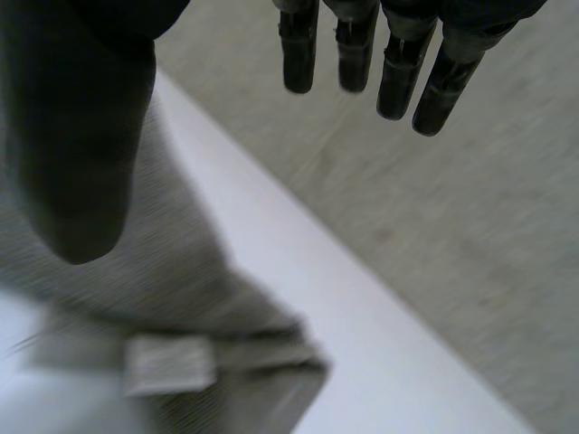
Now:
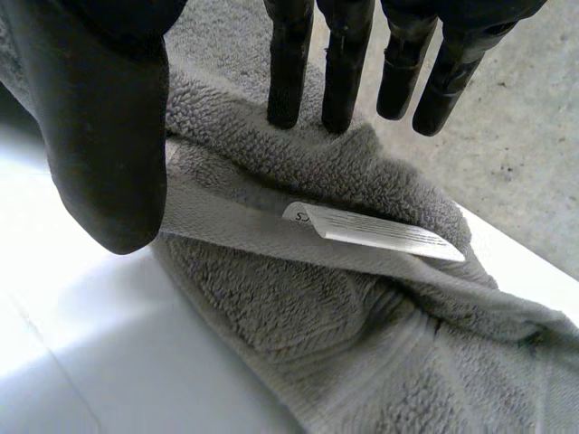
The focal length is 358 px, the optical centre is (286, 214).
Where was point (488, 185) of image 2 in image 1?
[370, 241]
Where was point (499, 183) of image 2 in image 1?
[378, 241]
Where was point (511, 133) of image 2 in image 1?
[390, 206]
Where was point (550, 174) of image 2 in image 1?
[411, 240]
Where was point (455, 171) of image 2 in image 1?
[350, 226]
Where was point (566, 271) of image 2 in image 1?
[414, 312]
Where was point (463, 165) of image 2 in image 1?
[356, 222]
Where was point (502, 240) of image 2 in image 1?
[371, 285]
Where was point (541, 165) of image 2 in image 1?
[406, 233]
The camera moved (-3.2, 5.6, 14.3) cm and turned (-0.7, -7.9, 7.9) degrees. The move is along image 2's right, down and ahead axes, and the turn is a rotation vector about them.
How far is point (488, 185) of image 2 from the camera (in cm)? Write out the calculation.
Same point in image 1: (370, 241)
Lens distortion: small
With the camera's turn undone = (370, 241) rotated by (0.7, 7.9, -7.9) degrees = (427, 222)
Disparity in x = 427 - 488 = -61 px
Pixels from centre = 427 - 286 = 141 px
Depth = (focal length * move right - pixels from centre * move ahead) / disparity = (358 * (-3.2) - 141 * 14.3) / (-61) = (-1145.6 - 2016.3) / (-61) = -3161.9 / (-61) = 51.8 cm
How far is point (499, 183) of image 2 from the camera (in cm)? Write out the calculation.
Same point in image 1: (378, 241)
Lens distortion: small
With the camera's turn undone = (378, 241) rotated by (0.7, 7.9, -7.9) degrees = (435, 221)
Disparity in x = 435 - 499 = -64 px
Pixels from centre = 435 - 286 = 149 px
Depth = (focal length * move right - pixels from centre * move ahead) / disparity = (358 * (-3.2) - 149 * 14.3) / (-64) = (-1145.6 - 2130.7) / (-64) = -3276.3 / (-64) = 51.2 cm
